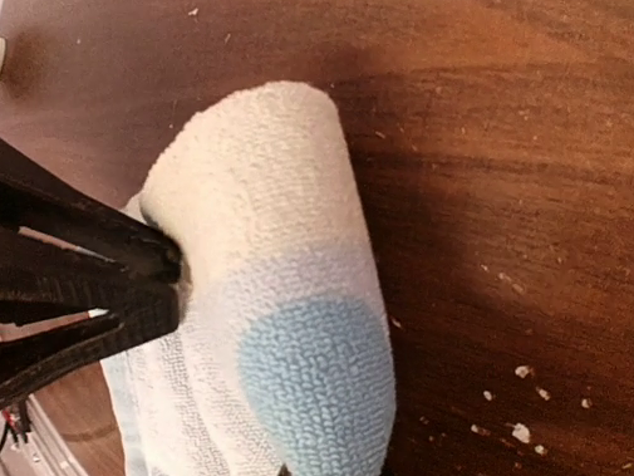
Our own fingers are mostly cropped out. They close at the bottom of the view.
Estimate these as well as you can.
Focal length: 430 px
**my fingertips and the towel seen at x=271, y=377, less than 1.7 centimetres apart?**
No

